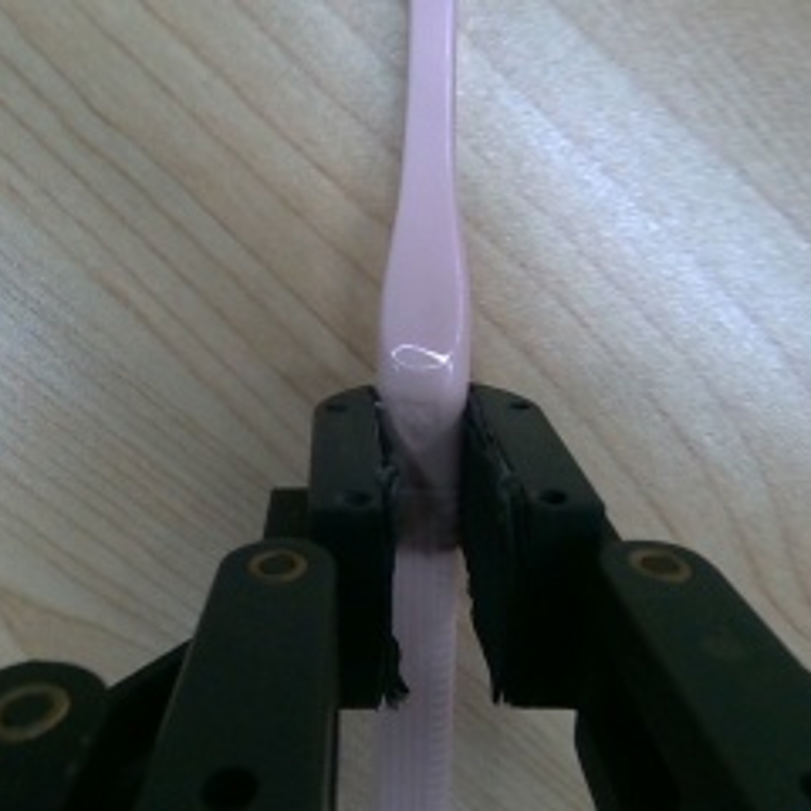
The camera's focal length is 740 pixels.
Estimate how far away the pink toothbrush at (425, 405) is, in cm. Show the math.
Physical span: about 1.1 cm
Opposite edges: (380, 405), (464, 405)
Apparent span = 464 - 380 = 84 px
Depth = focal length * physical span / apparent span = 740 * 1.1 / 84 = 9.7 cm
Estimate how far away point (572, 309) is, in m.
0.113
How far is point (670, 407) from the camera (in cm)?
11.5
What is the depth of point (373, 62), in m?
0.108
